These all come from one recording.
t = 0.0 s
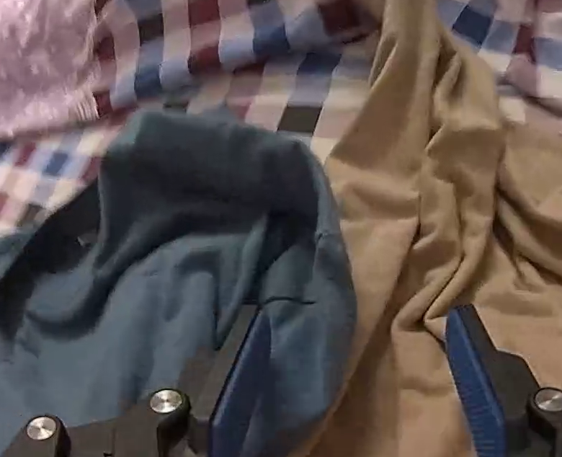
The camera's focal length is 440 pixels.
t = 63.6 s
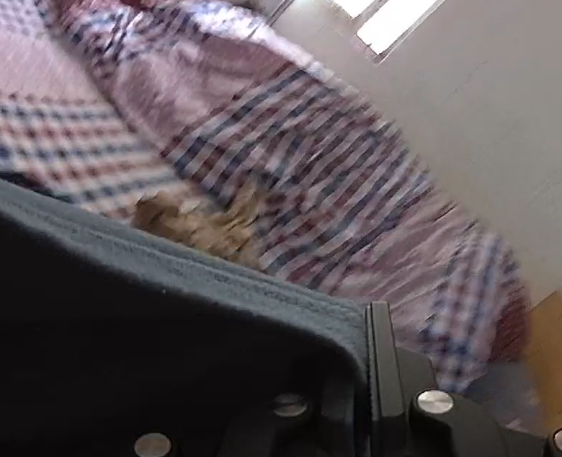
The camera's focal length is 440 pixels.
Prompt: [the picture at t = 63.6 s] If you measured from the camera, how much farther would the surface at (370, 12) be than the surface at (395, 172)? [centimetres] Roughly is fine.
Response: 29 cm.

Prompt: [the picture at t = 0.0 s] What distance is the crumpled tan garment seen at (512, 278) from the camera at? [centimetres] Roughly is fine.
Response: 17 cm.

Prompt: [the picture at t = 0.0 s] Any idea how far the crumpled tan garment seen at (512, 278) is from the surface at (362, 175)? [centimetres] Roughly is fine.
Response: 8 cm.

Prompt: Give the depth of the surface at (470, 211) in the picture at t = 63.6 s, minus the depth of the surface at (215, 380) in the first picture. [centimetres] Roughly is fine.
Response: 142 cm.

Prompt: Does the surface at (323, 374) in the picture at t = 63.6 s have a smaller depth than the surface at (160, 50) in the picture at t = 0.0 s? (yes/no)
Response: Yes.

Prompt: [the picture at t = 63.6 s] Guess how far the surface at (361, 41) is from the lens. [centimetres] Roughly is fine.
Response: 149 cm.

